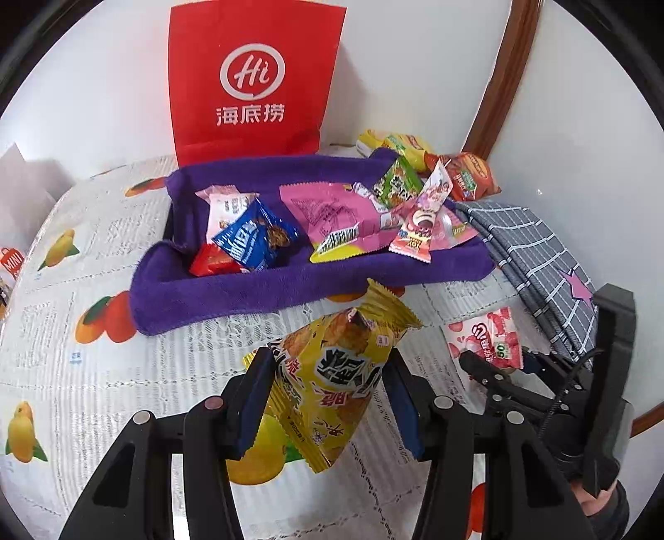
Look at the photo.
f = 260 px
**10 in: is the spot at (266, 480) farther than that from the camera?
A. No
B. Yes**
A.

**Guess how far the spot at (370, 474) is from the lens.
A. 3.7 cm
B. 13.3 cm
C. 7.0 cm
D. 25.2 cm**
B.

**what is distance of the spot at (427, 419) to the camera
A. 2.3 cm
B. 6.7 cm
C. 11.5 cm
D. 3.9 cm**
B.

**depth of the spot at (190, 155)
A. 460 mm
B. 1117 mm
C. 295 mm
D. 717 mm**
C.

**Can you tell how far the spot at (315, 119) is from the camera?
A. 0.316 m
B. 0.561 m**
A.

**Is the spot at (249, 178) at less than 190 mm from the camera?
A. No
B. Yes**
A.

